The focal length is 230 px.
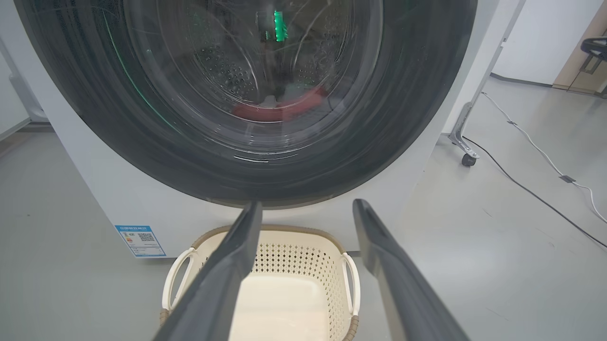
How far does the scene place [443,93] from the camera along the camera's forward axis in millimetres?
281

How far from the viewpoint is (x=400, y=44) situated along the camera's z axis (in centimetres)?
28.0

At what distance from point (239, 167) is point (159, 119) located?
122 millimetres

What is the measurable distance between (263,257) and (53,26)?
43.6 cm

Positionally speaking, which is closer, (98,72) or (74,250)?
(98,72)

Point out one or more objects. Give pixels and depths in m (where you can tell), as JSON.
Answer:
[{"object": "cable", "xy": [545, 202]}, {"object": "washing machine door", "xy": [417, 94], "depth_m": 0.289}]

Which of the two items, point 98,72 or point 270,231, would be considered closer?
point 98,72

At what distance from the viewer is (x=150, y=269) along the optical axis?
0.437 meters

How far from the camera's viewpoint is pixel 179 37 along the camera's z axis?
286 mm

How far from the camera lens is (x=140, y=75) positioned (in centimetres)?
27.8

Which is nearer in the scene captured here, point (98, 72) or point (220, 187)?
point (98, 72)

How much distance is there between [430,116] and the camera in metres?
0.299

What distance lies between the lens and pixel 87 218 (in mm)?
469

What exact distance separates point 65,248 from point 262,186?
405 mm

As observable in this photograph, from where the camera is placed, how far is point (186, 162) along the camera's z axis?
0.331 m

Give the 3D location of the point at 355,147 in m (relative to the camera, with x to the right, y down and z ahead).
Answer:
(0.077, -0.050, 0.339)

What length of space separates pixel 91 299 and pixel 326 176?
445mm

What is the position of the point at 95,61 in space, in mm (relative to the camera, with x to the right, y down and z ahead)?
(-224, -129, 239)
